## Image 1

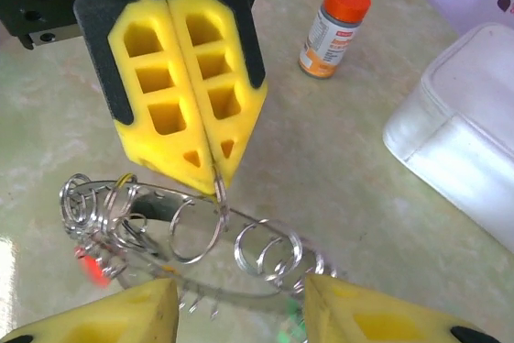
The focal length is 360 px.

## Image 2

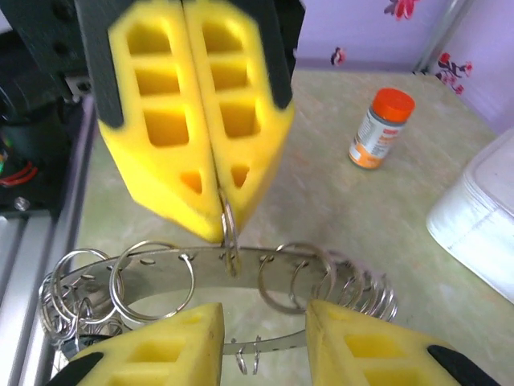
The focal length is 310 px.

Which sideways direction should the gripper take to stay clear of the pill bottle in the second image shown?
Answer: Left.
